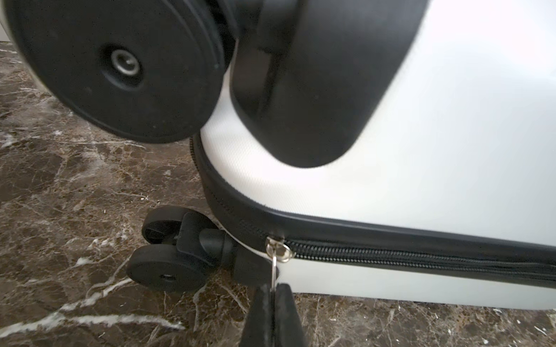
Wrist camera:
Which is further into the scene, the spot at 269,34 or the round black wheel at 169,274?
The round black wheel at 169,274

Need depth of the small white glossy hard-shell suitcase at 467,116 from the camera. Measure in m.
0.077 m

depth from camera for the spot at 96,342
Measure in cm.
17.0 cm

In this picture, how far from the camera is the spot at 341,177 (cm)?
9.2 cm

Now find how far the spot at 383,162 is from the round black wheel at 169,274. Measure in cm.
14.5 cm

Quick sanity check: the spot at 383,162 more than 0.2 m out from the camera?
Nope

